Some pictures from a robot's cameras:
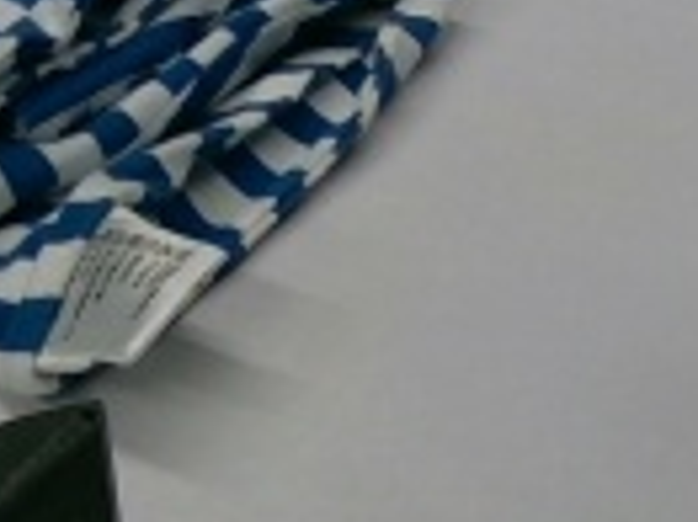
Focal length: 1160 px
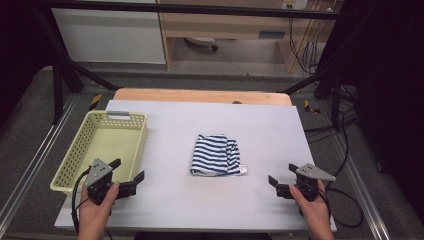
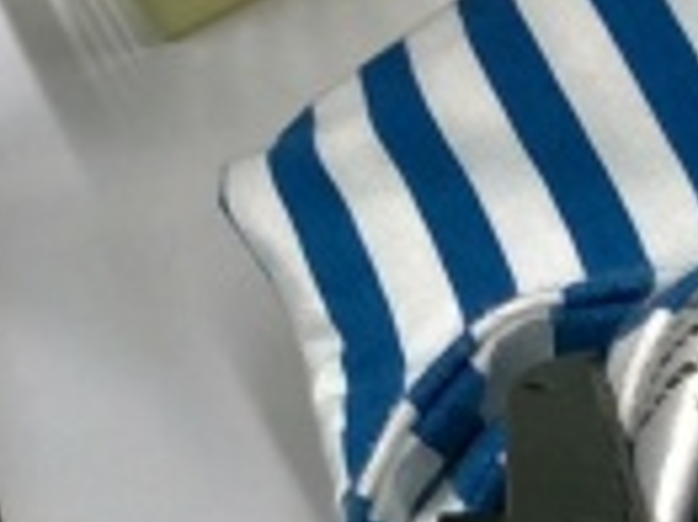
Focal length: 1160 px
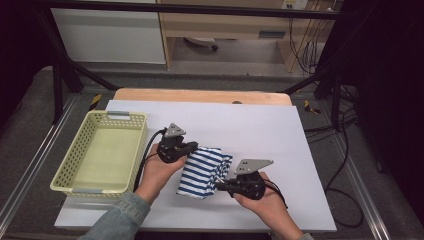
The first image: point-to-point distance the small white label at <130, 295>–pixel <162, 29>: 9 cm
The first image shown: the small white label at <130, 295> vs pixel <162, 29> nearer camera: the small white label at <130, 295>
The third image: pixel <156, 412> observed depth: 26 cm
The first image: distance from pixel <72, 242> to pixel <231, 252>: 3 cm
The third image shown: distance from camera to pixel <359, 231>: 17 cm
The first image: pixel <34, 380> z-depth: 20 cm
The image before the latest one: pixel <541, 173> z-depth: 16 cm
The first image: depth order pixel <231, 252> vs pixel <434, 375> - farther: pixel <231, 252>
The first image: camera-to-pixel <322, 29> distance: 28 cm
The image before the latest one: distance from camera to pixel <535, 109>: 16 cm
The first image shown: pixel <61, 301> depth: 20 cm
